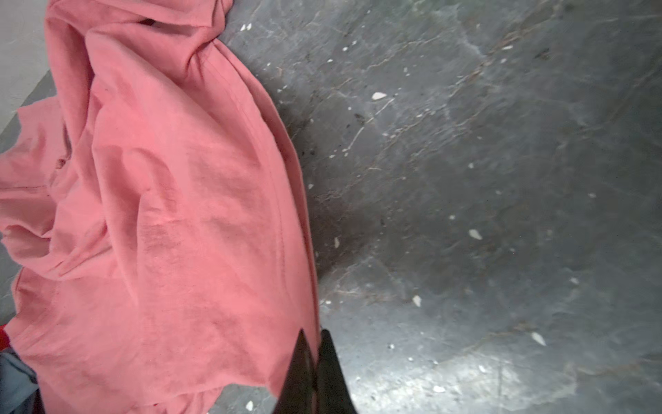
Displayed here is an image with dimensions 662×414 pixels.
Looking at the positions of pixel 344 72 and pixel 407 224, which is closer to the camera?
pixel 407 224

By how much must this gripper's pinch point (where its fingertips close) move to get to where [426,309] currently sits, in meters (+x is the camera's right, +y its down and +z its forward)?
(0.068, 0.009, 0.048)

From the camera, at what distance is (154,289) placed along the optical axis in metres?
0.188

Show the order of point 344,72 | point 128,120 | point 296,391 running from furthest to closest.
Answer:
point 128,120 > point 344,72 > point 296,391

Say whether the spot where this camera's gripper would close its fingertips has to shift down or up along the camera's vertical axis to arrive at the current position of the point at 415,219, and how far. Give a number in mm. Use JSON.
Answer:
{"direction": "up", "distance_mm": 43}

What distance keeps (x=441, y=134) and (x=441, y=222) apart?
0.052m

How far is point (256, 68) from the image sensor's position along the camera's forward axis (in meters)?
0.210

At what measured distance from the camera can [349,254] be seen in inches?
6.46

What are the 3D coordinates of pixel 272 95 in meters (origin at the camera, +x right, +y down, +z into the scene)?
(-0.039, -0.090, 0.200)

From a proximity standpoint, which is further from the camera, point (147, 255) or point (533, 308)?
point (147, 255)

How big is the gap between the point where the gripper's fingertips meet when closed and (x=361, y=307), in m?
0.072

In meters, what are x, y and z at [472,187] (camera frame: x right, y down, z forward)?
(0.092, -0.011, 0.138)

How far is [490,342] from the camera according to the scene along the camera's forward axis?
0.423ft

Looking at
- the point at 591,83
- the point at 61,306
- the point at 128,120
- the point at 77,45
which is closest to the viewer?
the point at 591,83

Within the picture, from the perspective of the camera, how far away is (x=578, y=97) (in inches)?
4.80

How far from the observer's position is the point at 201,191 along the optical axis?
0.578 feet

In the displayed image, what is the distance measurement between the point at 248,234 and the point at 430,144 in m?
0.136

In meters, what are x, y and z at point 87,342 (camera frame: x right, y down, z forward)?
(-0.269, 0.148, 0.270)

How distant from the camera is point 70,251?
0.259m

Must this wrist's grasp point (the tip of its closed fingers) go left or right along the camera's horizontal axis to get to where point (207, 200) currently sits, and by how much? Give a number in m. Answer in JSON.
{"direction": "left", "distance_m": 0.081}

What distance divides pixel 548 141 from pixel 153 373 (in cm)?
30.1

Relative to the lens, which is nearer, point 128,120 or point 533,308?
point 533,308

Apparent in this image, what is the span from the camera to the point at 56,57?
0.804ft

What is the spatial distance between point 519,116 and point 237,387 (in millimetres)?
268

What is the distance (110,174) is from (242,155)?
143 millimetres

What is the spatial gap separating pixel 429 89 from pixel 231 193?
0.153 meters

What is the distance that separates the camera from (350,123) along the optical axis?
0.171m
